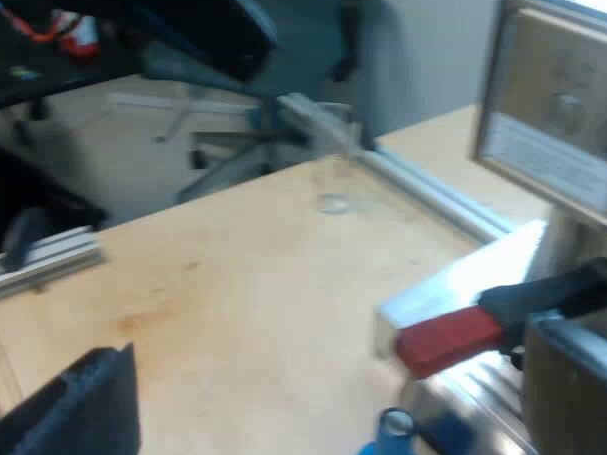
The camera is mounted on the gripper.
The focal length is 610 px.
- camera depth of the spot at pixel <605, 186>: 0.285 m
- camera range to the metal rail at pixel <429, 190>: 0.682 m
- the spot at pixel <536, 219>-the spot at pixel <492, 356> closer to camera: the spot at pixel <492, 356>
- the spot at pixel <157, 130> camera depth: 2.283 m
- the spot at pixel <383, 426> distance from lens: 0.386 m
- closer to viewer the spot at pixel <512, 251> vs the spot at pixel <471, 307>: the spot at pixel <471, 307>
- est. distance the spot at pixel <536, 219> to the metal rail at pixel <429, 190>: 0.126 m
